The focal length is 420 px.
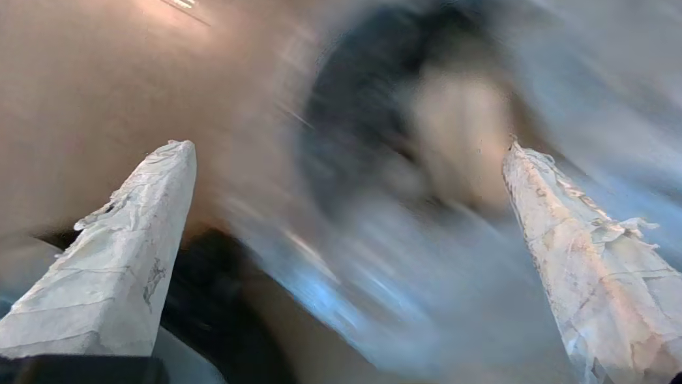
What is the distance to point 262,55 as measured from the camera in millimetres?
582

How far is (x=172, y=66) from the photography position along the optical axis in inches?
24.25

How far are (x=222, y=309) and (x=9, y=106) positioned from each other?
1.820 ft

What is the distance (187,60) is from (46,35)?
0.875 ft

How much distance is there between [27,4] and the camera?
652 mm

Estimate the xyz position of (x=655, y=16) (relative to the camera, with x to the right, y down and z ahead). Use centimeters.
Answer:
(34.2, -19.1, 47.1)

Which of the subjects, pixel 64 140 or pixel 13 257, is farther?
pixel 64 140

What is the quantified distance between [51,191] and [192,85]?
0.345m

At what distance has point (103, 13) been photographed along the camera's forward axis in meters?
0.626

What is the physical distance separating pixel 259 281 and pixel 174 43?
0.382 m

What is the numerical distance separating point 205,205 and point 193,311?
0.717ft

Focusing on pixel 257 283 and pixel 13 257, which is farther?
pixel 257 283

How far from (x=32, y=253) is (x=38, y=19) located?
45.0cm

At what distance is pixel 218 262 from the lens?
2.003 feet

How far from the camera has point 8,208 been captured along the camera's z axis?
0.741 m

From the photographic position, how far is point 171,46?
24.06 inches

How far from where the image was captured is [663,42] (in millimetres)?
471

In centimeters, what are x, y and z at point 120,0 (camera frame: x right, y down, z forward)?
(-33.8, -29.3, 61.6)

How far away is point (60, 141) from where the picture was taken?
688mm

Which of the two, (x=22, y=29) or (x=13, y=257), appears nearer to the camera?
(x=13, y=257)

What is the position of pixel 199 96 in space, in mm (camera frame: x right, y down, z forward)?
(-212, -142, 615)
